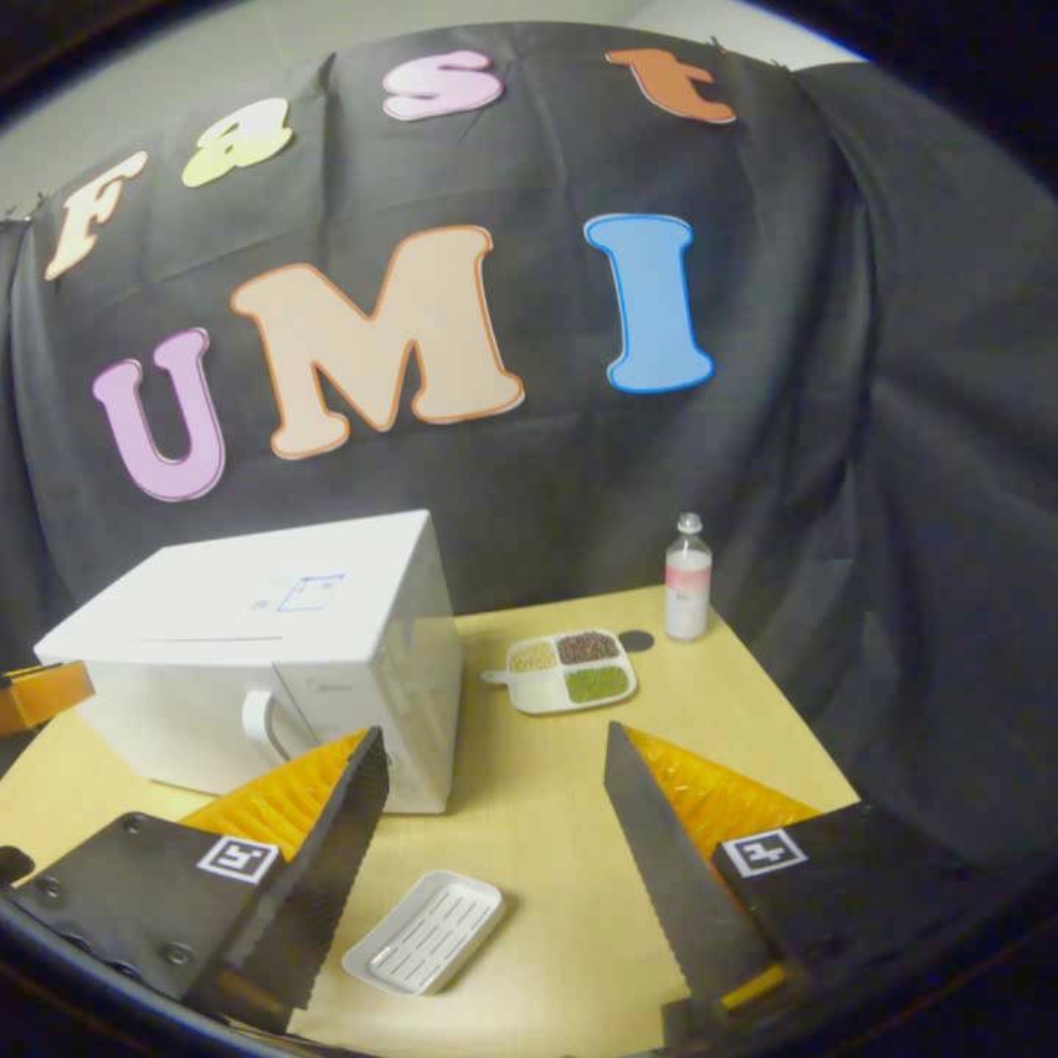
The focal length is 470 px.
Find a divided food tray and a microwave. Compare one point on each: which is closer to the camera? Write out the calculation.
Divided food tray: pixel (570, 667), depth: about 56.9 cm
Microwave: pixel (290, 647), depth: about 30.2 cm
Compare the depths: 30.2 < 56.9
Closer: microwave
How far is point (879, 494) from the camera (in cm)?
58.6
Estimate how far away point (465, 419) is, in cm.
61.0
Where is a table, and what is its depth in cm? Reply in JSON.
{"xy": [729, 736], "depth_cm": 41.2}
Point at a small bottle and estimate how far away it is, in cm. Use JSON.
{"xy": [686, 578], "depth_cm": 54.1}
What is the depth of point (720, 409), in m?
0.599
